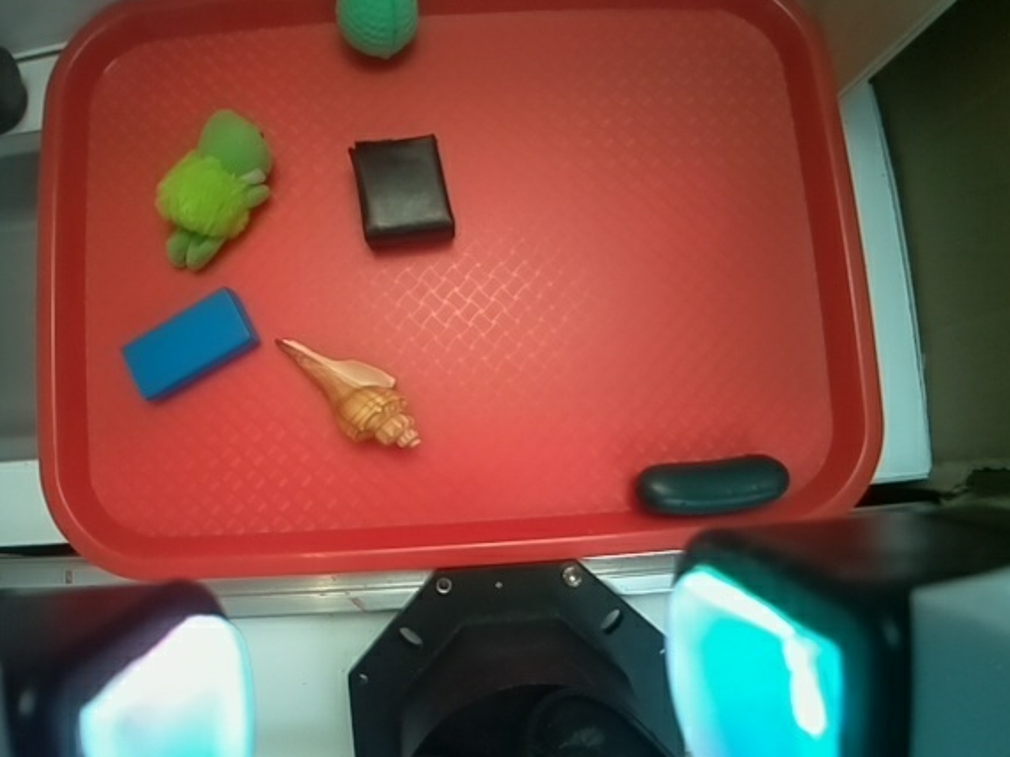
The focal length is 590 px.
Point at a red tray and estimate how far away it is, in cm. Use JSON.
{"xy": [777, 190], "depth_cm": 30.0}
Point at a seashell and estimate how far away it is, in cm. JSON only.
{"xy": [354, 397], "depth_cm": 25.5}
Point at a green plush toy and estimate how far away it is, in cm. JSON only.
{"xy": [213, 188], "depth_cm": 25.9}
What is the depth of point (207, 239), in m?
0.273
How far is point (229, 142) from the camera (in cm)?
25.9
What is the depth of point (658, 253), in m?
0.295
